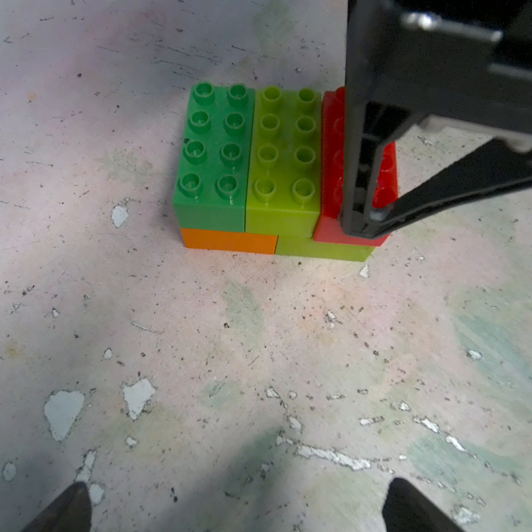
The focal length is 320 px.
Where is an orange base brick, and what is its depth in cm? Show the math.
Location: (198, 239)
Endpoints: (182, 237), (276, 244)
Span in pixels = sqrt((276 - 182)**2 + (244 - 237)**2) = 94 px
Physical span ~ 4.7 cm
Distance = focal length * physical span / span in pixels = 320 * 4.7 / 94 = 16.0 cm
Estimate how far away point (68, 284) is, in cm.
16.7
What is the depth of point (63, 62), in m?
0.211
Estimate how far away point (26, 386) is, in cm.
15.3
